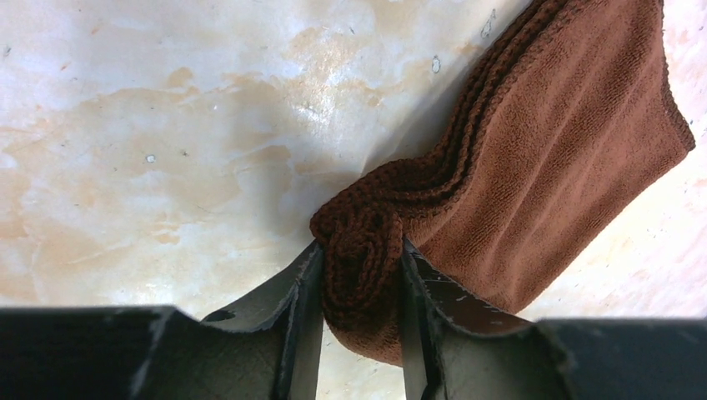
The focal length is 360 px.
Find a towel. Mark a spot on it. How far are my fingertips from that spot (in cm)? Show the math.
Where the fingertips would meet: at (359, 246), depth ≈ 14.9 cm
Towel: at (568, 133), depth ≈ 16.3 cm
Ahead = object depth - fingertip depth = 16.3 - 14.9 = 1.4 cm
Right of the fingertips ≈ 9.5 cm
Down from the fingertips ≈ -5.0 cm
Straight-line distance = sqrt(ahead^2 + right^2 + down^2) = sqrt(1.4^2 + 9.5^2 + (-5.0)^2) = 10.8 cm
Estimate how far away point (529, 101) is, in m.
0.143
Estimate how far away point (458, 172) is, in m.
0.139
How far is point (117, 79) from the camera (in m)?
0.096
